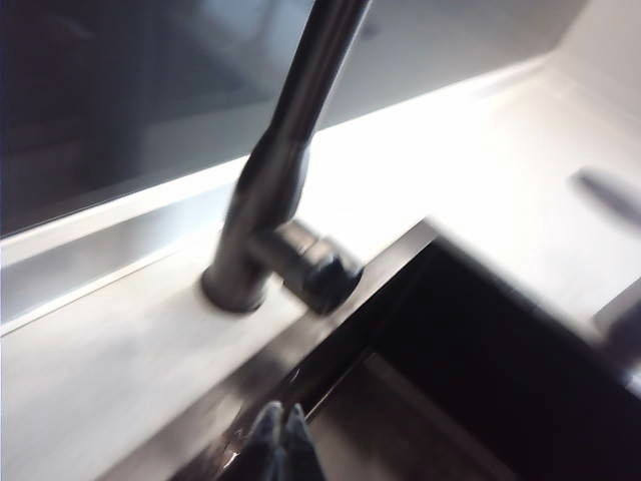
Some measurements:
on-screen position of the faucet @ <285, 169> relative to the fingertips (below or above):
above
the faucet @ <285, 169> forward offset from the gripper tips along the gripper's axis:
16.8 cm
